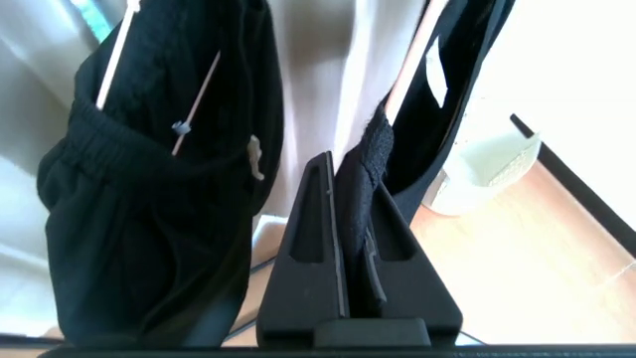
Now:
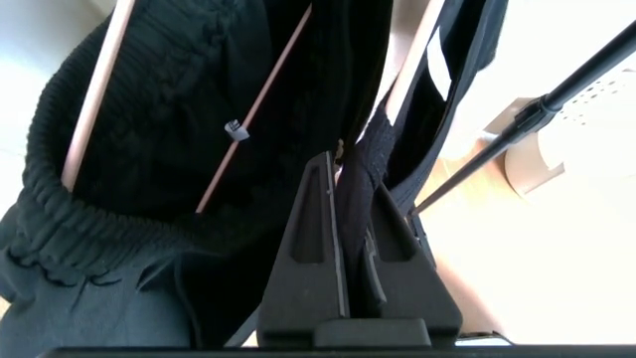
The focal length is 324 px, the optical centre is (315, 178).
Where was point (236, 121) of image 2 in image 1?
[180, 121]
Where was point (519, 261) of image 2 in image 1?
[441, 261]
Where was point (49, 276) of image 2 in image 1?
[86, 173]
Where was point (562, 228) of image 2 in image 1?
[466, 226]
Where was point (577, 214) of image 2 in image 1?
[473, 212]
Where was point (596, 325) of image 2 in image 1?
[512, 299]
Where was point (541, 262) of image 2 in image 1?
[458, 258]
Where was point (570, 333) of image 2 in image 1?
[497, 312]
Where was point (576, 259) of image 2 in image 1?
[483, 248]
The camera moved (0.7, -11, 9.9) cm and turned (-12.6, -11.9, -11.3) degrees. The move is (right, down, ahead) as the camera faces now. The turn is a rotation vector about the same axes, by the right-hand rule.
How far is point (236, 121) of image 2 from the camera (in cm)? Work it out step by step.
In image 1: (180, 121)
Lens distortion: small
Without the rotation = (180, 121) rotated by (12.6, 11.9, 11.3) degrees = (267, 30)
Parallax in y = 30 - 121 = -91 px
Pixels from centre = 30 - 178 = -148 px
Depth = (focal length × move down - pixels from centre × move ahead) / parallax = (324 × (-11) - (-148) × 9.9) / (-91) = (-3564 - (-1465.2)) / (-91) = -2098.8 / (-91) = 23.1 cm
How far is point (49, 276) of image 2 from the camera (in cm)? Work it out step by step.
In image 1: (86, 173)
Lens distortion: small
Without the rotation = (86, 173) rotated by (12.6, 11.9, 11.3) degrees = (180, 69)
Parallax in y = 69 - 276 = -207 px
Pixels from centre = 69 - 178 = -109 px
Depth = (focal length × move down - pixels from centre × move ahead) / parallax = (324 × (-11) - (-109) × 9.9) / (-207) = (-3564 - (-1079.1)) / (-207) = -2484.9 / (-207) = 12.0 cm
